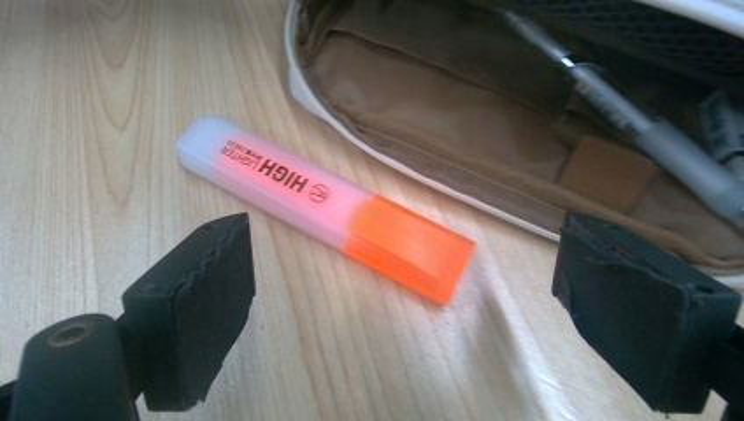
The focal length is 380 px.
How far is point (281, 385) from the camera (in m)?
0.12
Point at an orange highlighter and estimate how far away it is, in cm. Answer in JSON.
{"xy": [416, 251], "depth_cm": 12.7}
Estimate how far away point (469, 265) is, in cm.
13.8
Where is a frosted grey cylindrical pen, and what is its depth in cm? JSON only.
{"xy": [660, 139], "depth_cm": 13.7}
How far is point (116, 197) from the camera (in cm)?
15.5
